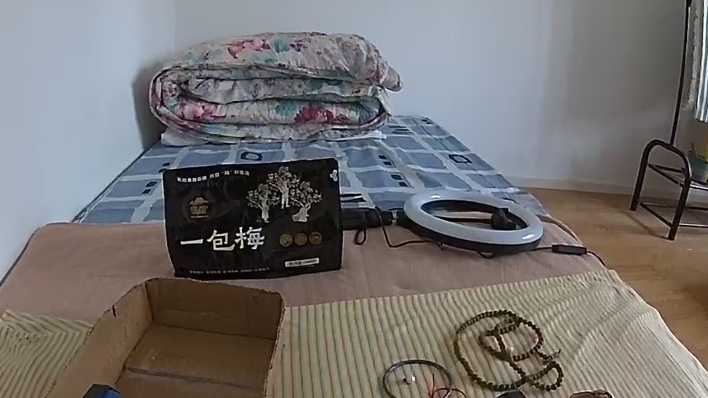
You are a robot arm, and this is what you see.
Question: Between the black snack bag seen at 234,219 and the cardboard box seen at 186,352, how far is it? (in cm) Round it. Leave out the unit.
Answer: 20

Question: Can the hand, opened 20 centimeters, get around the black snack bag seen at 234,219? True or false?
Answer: true

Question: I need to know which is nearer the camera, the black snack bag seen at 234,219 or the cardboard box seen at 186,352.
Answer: cardboard box

